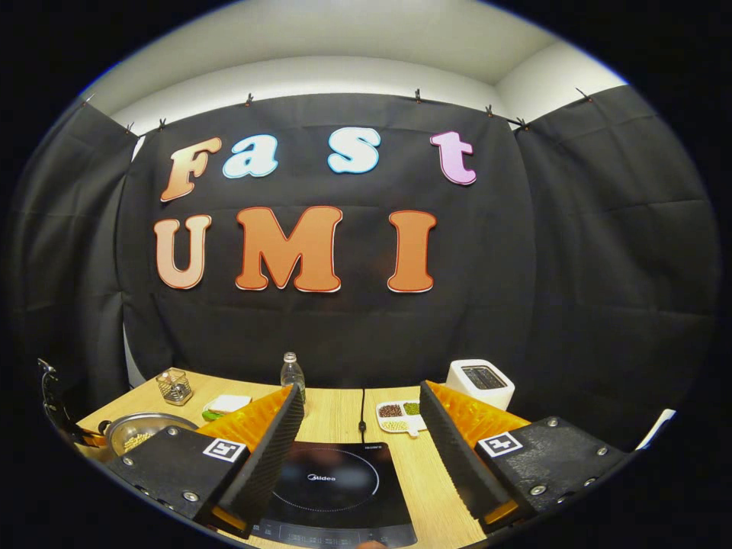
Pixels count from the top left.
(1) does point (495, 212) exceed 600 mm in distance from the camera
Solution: Yep.
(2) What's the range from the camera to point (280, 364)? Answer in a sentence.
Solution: Point (280, 364) sits 766 mm from the camera.
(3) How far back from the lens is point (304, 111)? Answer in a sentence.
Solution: The camera sees point (304, 111) at a depth of 781 mm.
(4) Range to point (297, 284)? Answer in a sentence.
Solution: The z-distance from the camera to point (297, 284) is 771 mm.
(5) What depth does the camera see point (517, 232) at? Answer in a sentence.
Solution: The distance from the camera to point (517, 232) is 864 mm.
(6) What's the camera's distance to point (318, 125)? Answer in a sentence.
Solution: The camera's distance to point (318, 125) comes out to 785 mm.
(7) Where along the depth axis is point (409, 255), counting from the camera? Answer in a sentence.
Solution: Relative to the camera, point (409, 255) sits at a depth of 813 mm.
